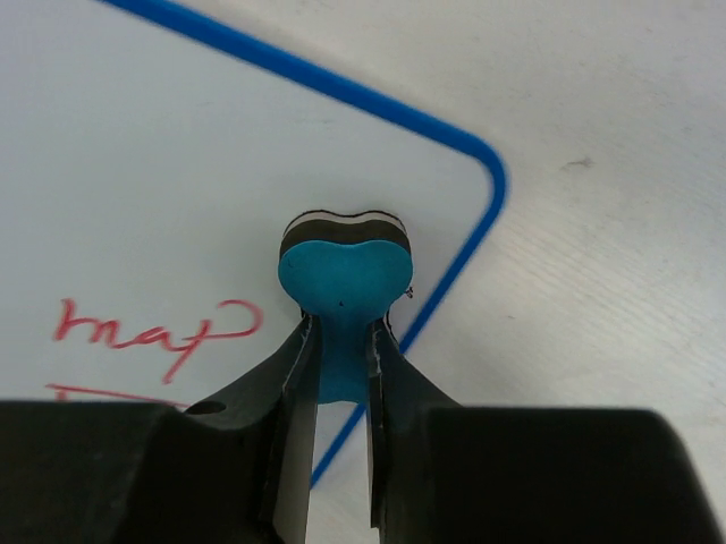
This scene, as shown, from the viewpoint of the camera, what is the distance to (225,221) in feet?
0.872

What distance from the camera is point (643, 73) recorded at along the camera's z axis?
0.667 ft

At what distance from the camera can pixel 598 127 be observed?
0.208 meters

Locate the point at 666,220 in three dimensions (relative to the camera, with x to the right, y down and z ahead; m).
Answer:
(0.136, -0.026, 0.197)

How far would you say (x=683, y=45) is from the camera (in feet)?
0.654

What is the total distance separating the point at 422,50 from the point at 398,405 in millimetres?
216

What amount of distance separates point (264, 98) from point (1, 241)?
9.12 inches

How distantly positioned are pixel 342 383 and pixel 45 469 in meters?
0.119

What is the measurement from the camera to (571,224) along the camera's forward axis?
0.208 metres

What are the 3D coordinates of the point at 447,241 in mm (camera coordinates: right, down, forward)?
(43, -19, 225)

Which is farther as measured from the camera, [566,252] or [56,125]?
[56,125]

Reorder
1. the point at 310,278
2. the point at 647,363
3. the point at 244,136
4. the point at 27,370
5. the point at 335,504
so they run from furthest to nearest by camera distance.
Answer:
the point at 27,370 → the point at 244,136 → the point at 335,504 → the point at 647,363 → the point at 310,278

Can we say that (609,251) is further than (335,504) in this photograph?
No

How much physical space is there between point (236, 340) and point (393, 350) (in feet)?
0.551

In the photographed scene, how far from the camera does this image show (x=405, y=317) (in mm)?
229

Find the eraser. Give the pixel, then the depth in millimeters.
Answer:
(345, 270), 128 millimeters

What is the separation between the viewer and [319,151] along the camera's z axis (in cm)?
25.0

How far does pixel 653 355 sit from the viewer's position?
0.194m
